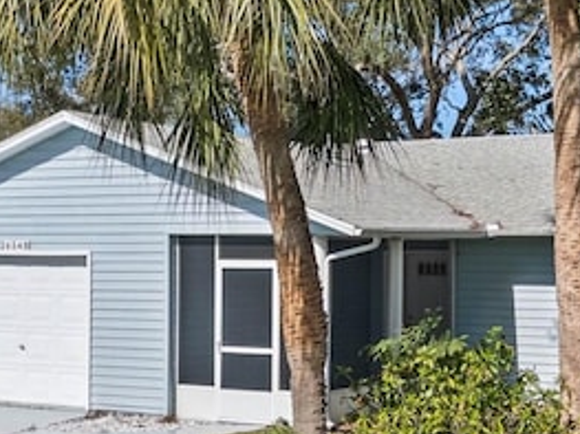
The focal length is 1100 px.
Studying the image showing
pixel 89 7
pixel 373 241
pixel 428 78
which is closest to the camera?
pixel 89 7

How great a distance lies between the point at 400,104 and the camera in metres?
27.1

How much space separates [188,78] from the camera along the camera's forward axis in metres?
7.79

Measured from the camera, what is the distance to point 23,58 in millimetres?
7847

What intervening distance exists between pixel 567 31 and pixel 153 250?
764 centimetres

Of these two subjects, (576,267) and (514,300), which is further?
(514,300)

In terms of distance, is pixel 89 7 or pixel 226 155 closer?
pixel 89 7

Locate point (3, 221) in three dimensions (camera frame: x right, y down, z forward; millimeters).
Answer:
(-3907, 52, 15587)

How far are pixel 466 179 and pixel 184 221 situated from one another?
4727 millimetres

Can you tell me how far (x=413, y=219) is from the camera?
14206 mm

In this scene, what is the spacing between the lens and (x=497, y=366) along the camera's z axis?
25.7 feet

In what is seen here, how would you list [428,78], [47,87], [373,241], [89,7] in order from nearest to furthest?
1. [89,7]
2. [47,87]
3. [373,241]
4. [428,78]

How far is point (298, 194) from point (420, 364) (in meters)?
1.63

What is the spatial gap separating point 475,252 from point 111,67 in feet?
27.2

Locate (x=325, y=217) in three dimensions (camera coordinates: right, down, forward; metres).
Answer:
(0.42, 0.00, 12.90)

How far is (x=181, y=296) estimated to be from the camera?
46.8ft

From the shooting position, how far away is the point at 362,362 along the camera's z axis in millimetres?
14374

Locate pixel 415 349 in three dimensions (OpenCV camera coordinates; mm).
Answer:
(944, 990, 8205)

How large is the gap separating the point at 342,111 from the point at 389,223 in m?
4.91

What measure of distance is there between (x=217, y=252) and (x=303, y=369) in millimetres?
5716

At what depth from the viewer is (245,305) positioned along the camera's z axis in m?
13.8

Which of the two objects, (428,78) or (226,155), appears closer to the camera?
(226,155)

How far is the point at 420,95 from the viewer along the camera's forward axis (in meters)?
28.5
